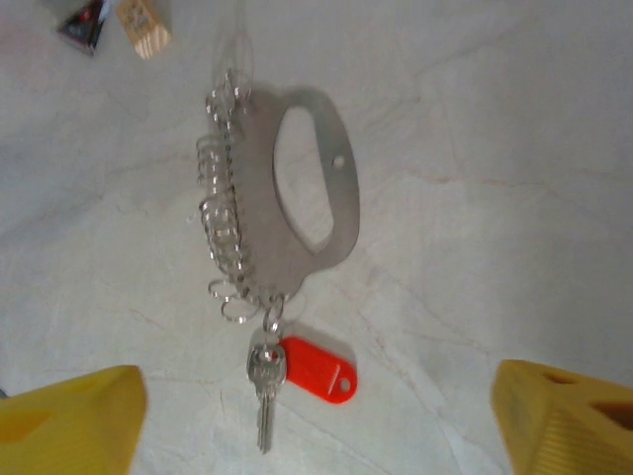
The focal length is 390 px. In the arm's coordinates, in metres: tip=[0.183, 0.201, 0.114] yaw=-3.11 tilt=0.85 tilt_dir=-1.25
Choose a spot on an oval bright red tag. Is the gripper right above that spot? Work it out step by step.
Oval bright red tag: at (318, 369)
Going straight down, the gripper lands at: (386, 380)
Gap right in the image ≈ -0.033 m
Gap up in the image ≈ 0.006 m
Image right, in the arm's axes = (cos(yaw), sin(yaw)) = (cos(-3.11), sin(-3.11)) = (-1.000, -0.032)
Image up, in the arm's axes = (-sin(yaw), cos(yaw)) = (0.032, -1.000)
Move = gap right · image right + gap up · image up = -0.033 · (-1.000, -0.032) + 0.006 · (0.032, -1.000) = (0.033, -0.005) m
New position = tip + move = (0.183, 0.201) + (0.033, -0.005) = (0.216, 0.196) m
Length of the move = √(0.033² + (-0.005)²) = 0.033 m
Lined up (within 0.02 m)? 0.033 ≥ 0.02, so no
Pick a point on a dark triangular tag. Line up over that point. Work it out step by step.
Dark triangular tag: at (82, 18)
Going straight down, the gripper lands at: (386, 380)
Gap right in the image ≈ -0.257 m
Gap up in the image ≈ 0.318 m
Image right, in the arm's axes = (cos(yaw), sin(yaw)) = (cos(-3.11), sin(-3.11)) = (-1.000, -0.032)
Image up, in the arm's axes = (-sin(yaw), cos(yaw)) = (0.032, -1.000)
Move = gap right · image right + gap up · image up = -0.257 · (-1.000, -0.032) + 0.318 · (0.032, -1.000) = (0.267, -0.310) m
New position = tip + move = (0.183, 0.201) + (0.267, -0.310) = (0.450, -0.109) m
Length of the move = √(0.267² + (-0.310)²) = 0.409 m
Lined up before moving (within 0.02 m)? 0.409 ≥ 0.02, so no
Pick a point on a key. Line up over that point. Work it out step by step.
Key: at (265, 384)
Going straight down, the gripper lands at: (386, 380)
Gap right in the image ≈ -0.063 m
Gap up in the image ≈ -0.001 m
Image right, in the arm's axes = (cos(yaw), sin(yaw)) = (cos(-3.11), sin(-3.11)) = (-1.000, -0.032)
Image up, in the arm's axes = (-sin(yaw), cos(yaw)) = (0.032, -1.000)
Move = gap right · image right + gap up · image up = -0.063 · (-1.000, -0.032) + (-0.001) · (0.032, -1.000) = (0.063, 0.003) m
New position = tip + move = (0.183, 0.201) + (0.063, 0.003) = (0.246, 0.204) m
Length of the move = √(0.063² + 0.003²) = 0.063 m
Lined up before moving (within 0.02 m)? 0.063 ≥ 0.02, so no
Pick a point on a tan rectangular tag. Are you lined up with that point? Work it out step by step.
Tan rectangular tag: at (146, 28)
Going straight down, the gripper lands at: (386, 380)
Gap right in the image ≈ -0.170 m
Gap up in the image ≈ 0.267 m
Image right, in the arm's axes = (cos(yaw), sin(yaw)) = (cos(-3.11), sin(-3.11)) = (-1.000, -0.032)
Image up, in the arm's axes = (-sin(yaw), cos(yaw)) = (0.032, -1.000)
Move = gap right · image right + gap up · image up = -0.170 · (-1.000, -0.032) + 0.267 · (0.032, -1.000) = (0.179, -0.262) m
New position = tip + move = (0.183, 0.201) + (0.179, -0.262) = (0.362, -0.061) m
Length of the move = √(0.179² + (-0.262)²) = 0.317 m
Lined up (within 0.02 m)? 0.317 ≥ 0.02, so no
